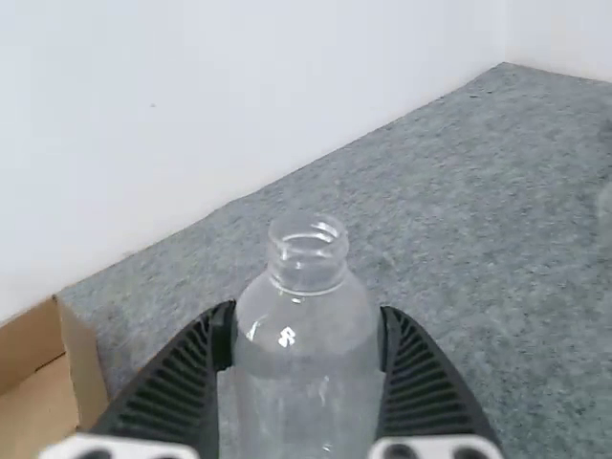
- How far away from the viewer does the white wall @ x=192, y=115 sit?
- 44.9 centimetres
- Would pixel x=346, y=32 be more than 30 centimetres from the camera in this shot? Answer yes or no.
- yes
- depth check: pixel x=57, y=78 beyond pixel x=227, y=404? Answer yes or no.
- yes
